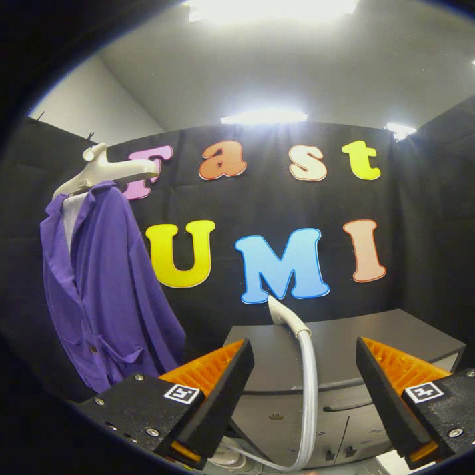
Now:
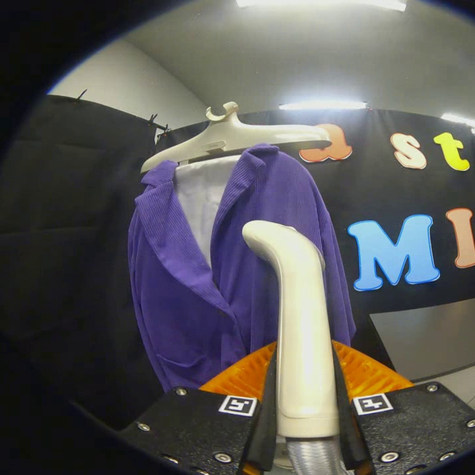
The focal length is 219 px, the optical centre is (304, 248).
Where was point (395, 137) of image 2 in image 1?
[294, 150]
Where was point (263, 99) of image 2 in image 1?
[204, 113]
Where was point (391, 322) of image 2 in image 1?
[242, 336]
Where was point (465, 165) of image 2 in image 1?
[375, 174]
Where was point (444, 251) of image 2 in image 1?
[339, 265]
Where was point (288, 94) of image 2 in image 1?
[228, 106]
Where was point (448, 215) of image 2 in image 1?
[346, 227]
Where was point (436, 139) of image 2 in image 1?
[345, 148]
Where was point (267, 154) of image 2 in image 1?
[104, 190]
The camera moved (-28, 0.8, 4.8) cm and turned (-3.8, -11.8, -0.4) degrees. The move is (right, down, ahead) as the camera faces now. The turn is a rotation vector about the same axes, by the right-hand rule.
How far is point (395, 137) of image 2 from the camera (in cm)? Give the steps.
Same point in image 1: (294, 150)
Lens distortion: too large to triangulate
Depth by eye ≈ 87.2 cm
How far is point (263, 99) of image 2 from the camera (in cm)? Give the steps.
Same point in image 1: (204, 113)
Lens distortion: too large to triangulate
Depth by eye ≈ 249.0 cm
